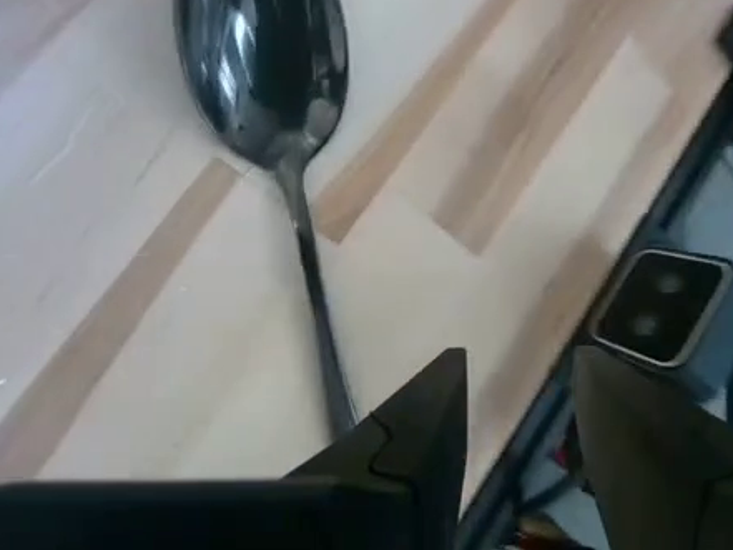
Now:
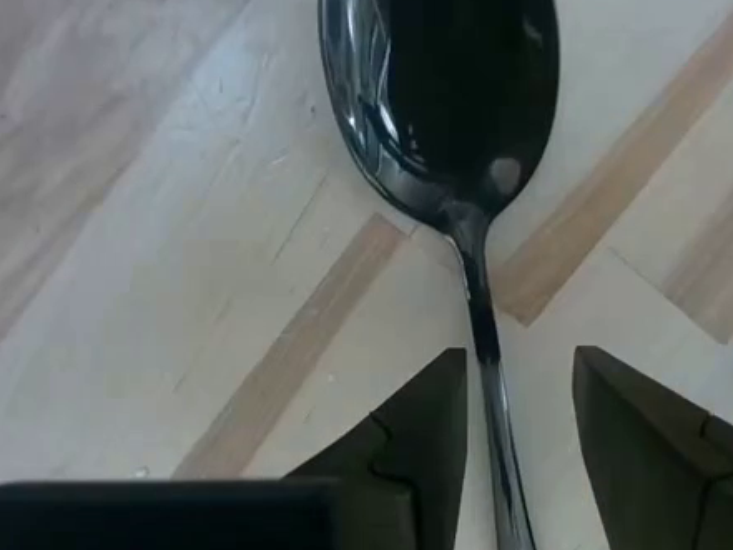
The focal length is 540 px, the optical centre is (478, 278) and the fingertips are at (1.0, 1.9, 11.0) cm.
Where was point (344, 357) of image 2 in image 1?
[195, 272]
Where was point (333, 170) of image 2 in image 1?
[178, 122]
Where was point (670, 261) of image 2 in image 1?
[437, 198]
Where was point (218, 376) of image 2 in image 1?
[81, 290]
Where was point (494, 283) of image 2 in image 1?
[310, 213]
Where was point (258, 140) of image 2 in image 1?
[114, 94]
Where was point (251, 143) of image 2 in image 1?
[107, 94]
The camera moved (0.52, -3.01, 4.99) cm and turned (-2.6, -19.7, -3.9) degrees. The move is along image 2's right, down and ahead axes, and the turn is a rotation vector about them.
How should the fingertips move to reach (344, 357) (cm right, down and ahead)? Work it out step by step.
Match in image 1: (195, 272)
Lens distortion: small
Without the rotation = (195, 272) rotated by (2.6, 19.7, 3.9) degrees = (404, 238)
Parallax in y = 238 - 357 = -119 px
Pixels from centre = 238 - 278 = -40 px
Depth = (focal length * move down - pixels from centre * move ahead) / parallax = (540 * (-3.01) - (-40) * 4.99) / (-119) = (-1625.4 - (-199.6)) / (-119) = -1425.8 / (-119) = 12.0 cm
Right of the camera = (x - centre x) * depth / focal length = (344 - 478) * 12.0 / 540 = -3.0 cm
Down from the camera = (y - centre y) * depth / focal length = (357 - 278) * 12.0 / 540 = 1.8 cm
From the fingertips = (right, down, depth) - fingertips = (-3.0, 1.8, 12.0) - (1.0, 1.9, 11.0) = (-4.0, -0.1, 1.0) cm
Would closing now pinch that exact spot? maybe
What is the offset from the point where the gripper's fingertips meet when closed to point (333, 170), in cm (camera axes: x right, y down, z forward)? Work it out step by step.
Match in image 1: (178, 122)
Lens distortion: small
Without the rotation = (178, 122) rotated by (2.6, 19.7, 3.9) degrees = (397, 102)
Parallax in y = 102 - 170 = -68 px
Pixels from centre = 102 - 278 = -176 px
Depth = (focal length * move down - pixels from centre * move ahead) / parallax = (540 * (-3.01) - (-176) * 4.99) / (-68) = (-1625.4 - (-878.24)) / (-68) = -747.16 / (-68) = 11.0 cm
Right of the camera = (x - centre x) * depth / focal length = (333 - 478) * 11.0 / 540 = -3.0 cm
Down from the camera = (y - centre y) * depth / focal length = (170 - 278) * 11.0 / 540 = -2.2 cm
From the fingertips = (right, down, depth) - fingertips = (-3.0, -2.2, 11.0) - (1.0, 1.9, 11.0) = (-4.0, -4.1, 0.0) cm
Would closing now pinch that exact spot? no
